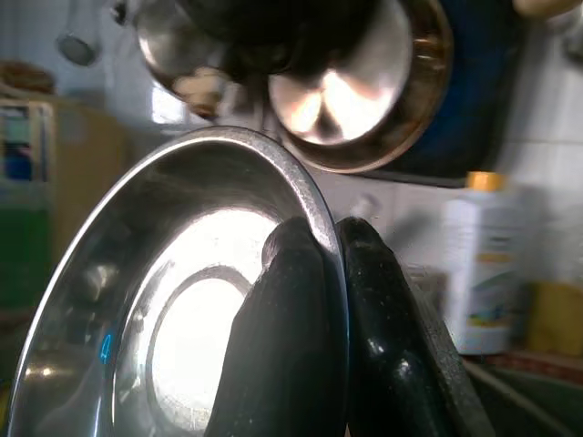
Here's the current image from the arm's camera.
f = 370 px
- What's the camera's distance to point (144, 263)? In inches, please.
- 7.1 inches.
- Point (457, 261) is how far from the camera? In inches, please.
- 18.0 inches.
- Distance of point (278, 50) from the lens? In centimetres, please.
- 48.2 centimetres.
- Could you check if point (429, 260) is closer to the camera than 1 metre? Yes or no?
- Yes.
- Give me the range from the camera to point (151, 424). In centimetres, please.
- 15.0 centimetres.
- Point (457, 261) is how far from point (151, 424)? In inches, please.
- 16.0 inches.
